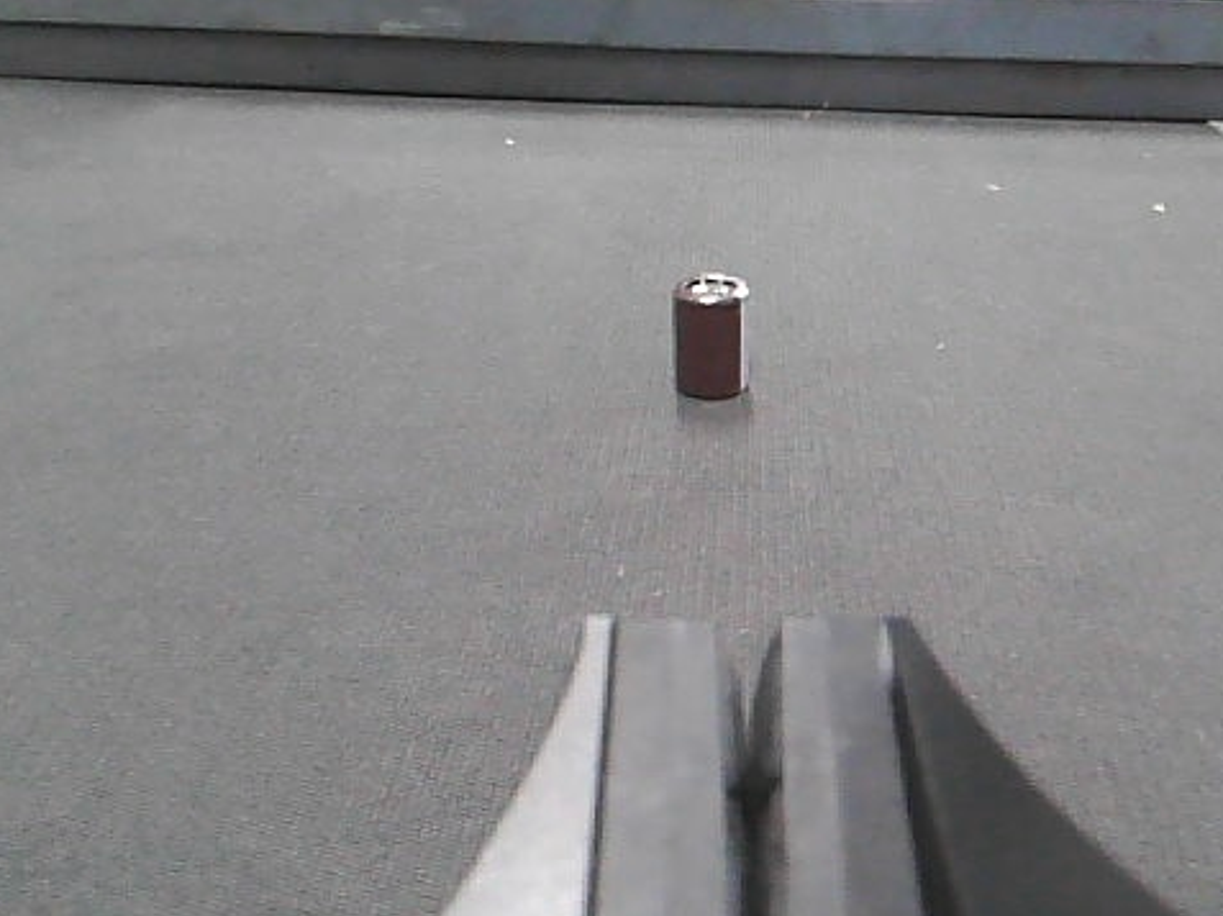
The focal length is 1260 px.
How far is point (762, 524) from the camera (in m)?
0.422
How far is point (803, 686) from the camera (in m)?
0.100
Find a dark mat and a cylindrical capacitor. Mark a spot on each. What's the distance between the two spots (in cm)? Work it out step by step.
Dark mat: at (316, 460), depth ≈ 44.2 cm
Cylindrical capacitor: at (711, 337), depth ≈ 49.7 cm
Gap in the image plane ≈ 14.3 cm
Depth gap = 49.7 − 44.2 = 5.5 cm
Distance = √(gap in the image plane² + depth gap²) = √(14.3² + 5.5²) = 15.3 cm
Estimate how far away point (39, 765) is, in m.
0.308
